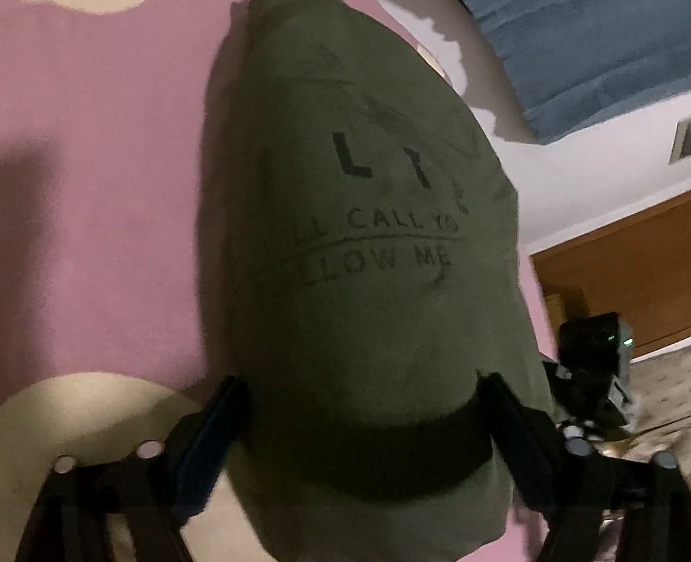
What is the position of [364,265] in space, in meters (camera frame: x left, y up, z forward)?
(-0.005, 0.004, 0.097)

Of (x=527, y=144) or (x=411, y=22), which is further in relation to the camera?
(x=527, y=144)

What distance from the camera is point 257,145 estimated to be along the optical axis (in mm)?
119

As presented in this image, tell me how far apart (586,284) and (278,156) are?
2157 mm

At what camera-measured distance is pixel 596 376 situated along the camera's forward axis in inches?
6.86

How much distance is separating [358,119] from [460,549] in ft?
0.511

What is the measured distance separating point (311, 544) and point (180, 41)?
230 millimetres

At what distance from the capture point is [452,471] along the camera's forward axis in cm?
8.2

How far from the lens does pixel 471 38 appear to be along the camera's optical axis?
25.10 inches

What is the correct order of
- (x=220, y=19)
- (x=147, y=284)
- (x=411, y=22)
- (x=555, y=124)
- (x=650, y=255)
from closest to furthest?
(x=147, y=284) → (x=220, y=19) → (x=411, y=22) → (x=555, y=124) → (x=650, y=255)

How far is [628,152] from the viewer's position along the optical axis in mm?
1049

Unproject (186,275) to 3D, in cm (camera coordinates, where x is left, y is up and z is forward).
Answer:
(5.8, 0.2, 11.3)

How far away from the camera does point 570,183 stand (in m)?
1.311

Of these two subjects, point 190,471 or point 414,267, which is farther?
point 414,267

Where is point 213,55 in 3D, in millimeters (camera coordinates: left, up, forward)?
(76, 127, 149)

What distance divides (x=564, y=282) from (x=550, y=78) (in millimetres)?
1520

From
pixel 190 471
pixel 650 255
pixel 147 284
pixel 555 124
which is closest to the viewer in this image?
pixel 190 471

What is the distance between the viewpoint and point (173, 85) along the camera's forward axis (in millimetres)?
127

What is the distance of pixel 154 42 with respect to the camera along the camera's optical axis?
120 mm

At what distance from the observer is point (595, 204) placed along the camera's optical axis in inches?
59.29

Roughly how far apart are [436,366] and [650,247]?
89.18 inches

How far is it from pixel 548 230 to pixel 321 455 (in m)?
2.157

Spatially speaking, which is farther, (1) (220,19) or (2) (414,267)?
(1) (220,19)
